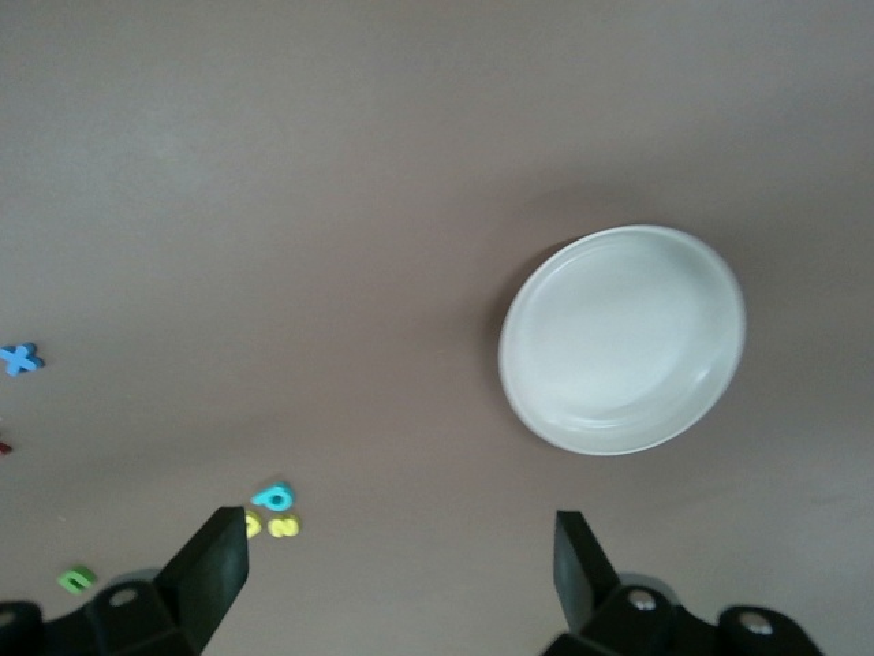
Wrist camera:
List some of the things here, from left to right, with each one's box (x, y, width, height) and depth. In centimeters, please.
blue letter x: [0, 343, 44, 34], 42.3 cm
white plate: [498, 226, 248, 229], 44.5 cm

